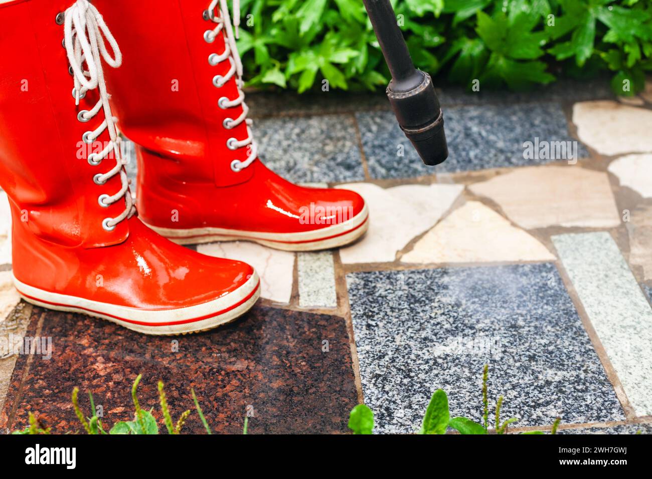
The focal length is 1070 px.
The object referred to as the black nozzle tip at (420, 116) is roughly 9 centimeters long.
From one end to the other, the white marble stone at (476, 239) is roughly 18 centimeters.
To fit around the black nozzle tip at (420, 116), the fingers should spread 4 centimeters.
